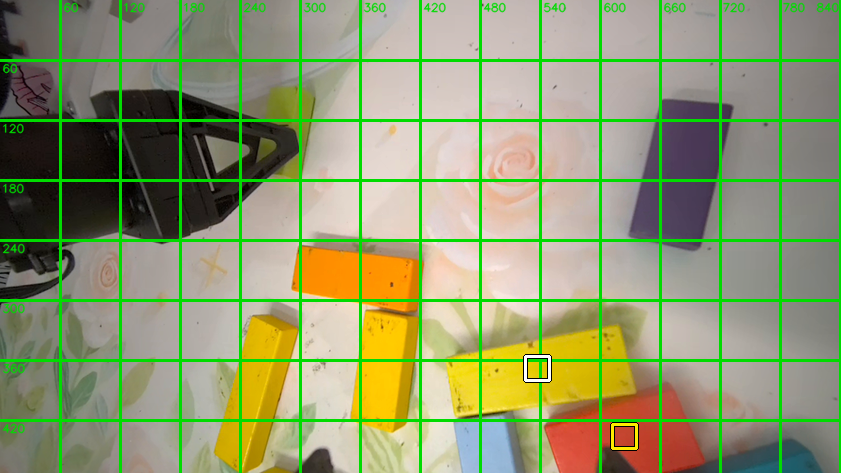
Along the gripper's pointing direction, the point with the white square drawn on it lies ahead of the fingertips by 0.08 metres.
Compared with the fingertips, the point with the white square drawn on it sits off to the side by 0.03 metres to the right.
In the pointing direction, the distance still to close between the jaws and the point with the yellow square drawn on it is 0.05 metres.
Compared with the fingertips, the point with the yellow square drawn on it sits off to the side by 0.07 metres to the right.
